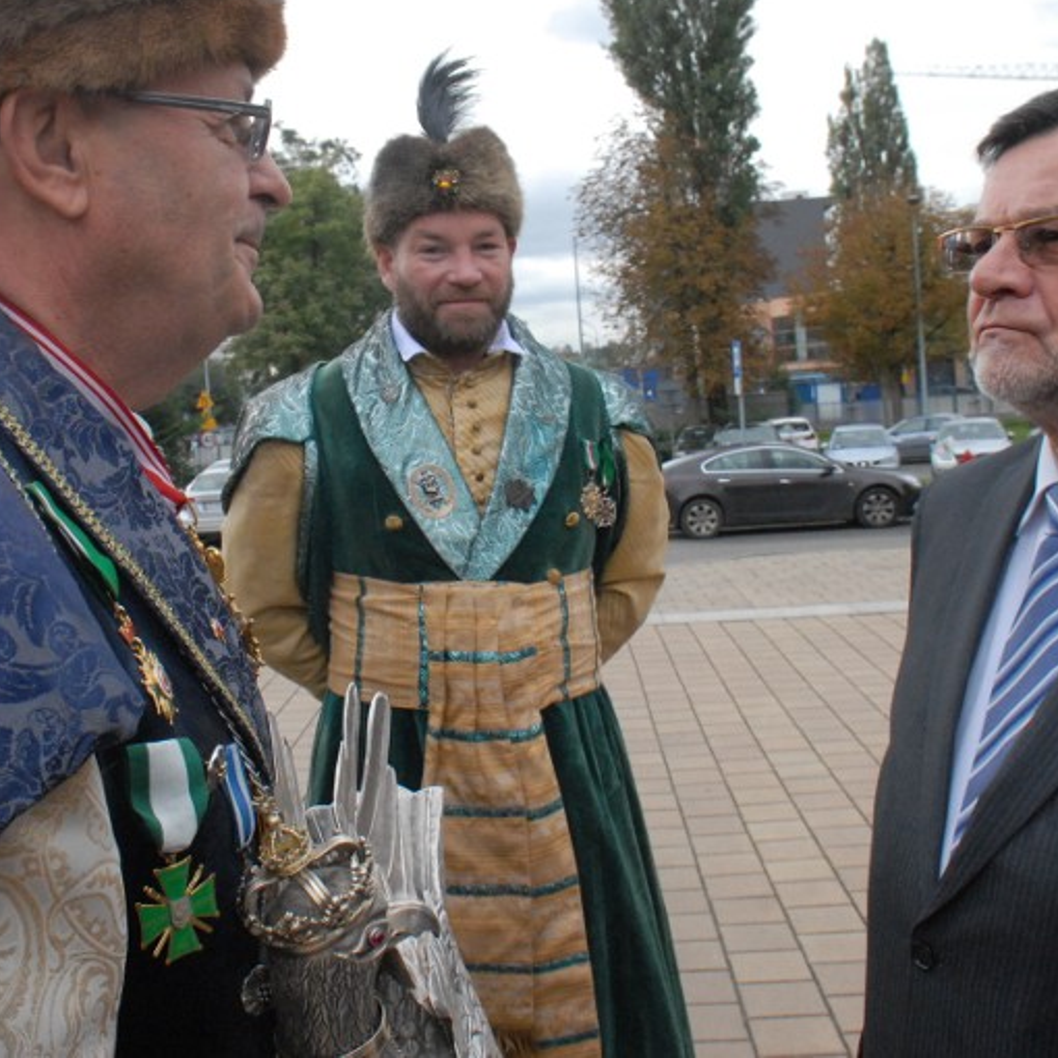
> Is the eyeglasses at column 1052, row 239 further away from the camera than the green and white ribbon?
yes
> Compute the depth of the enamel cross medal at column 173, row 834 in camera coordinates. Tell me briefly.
Roughly 794 mm.
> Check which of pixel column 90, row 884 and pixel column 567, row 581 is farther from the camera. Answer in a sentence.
Pixel column 567, row 581 is the farther one.
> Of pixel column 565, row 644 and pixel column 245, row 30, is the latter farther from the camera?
no
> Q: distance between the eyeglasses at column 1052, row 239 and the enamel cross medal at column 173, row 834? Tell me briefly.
Straight line: 649 mm.
